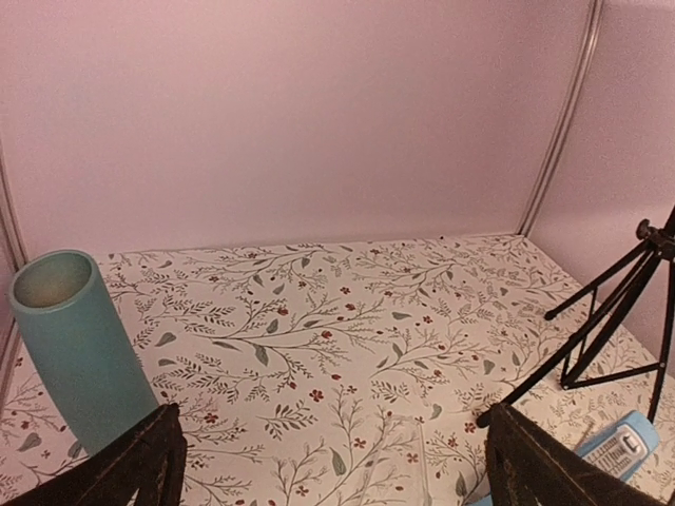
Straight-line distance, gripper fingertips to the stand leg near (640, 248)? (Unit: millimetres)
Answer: 449
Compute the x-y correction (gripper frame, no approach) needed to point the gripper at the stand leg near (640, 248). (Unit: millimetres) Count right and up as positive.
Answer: (376, -56)
